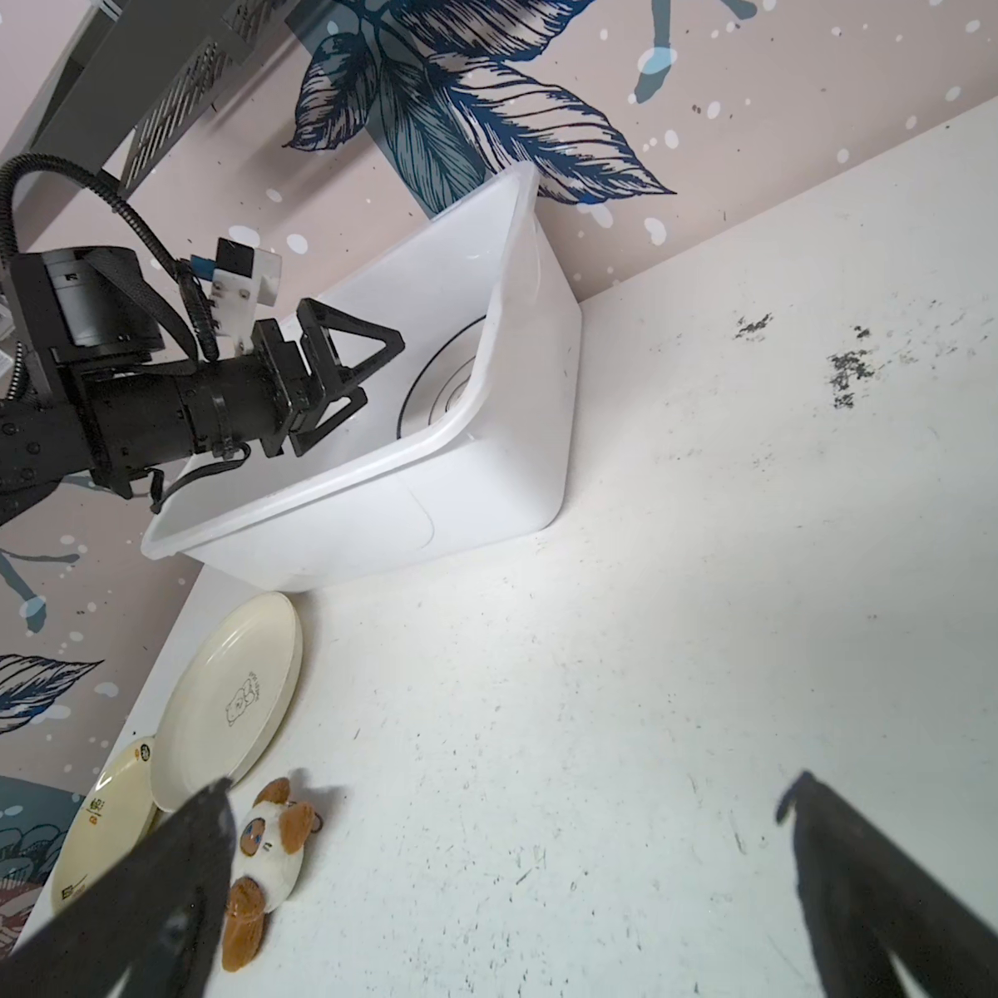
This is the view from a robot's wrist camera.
On which side should I place a label so it sits over the panda toy at pixel column 269, row 851, left or right?
Answer:
Left.
If a perception system reported the panda toy at pixel column 269, row 851's side relative to the gripper in the camera view with left and right swapped by a bug, which side would it report, left or right?
Answer:
Right.
